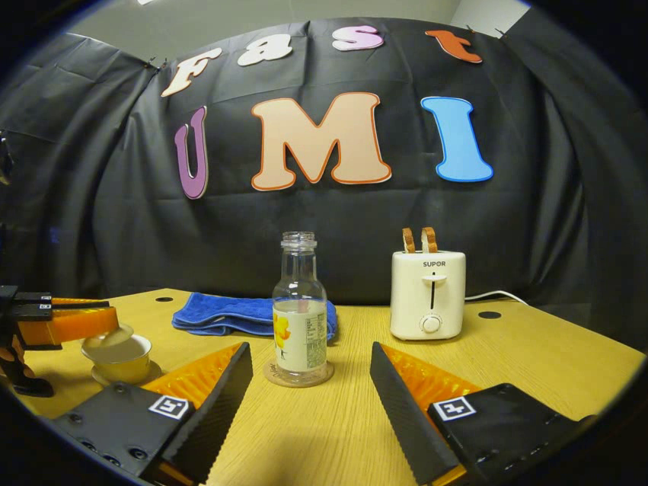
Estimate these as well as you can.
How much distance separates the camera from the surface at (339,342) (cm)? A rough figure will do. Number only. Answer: 38
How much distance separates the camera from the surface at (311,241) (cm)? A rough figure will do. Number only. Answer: 26
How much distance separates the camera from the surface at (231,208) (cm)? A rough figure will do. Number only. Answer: 66
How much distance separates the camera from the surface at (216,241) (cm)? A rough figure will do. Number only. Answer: 68
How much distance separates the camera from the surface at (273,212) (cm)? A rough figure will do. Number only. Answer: 63
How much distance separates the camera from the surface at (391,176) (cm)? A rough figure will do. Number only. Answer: 56
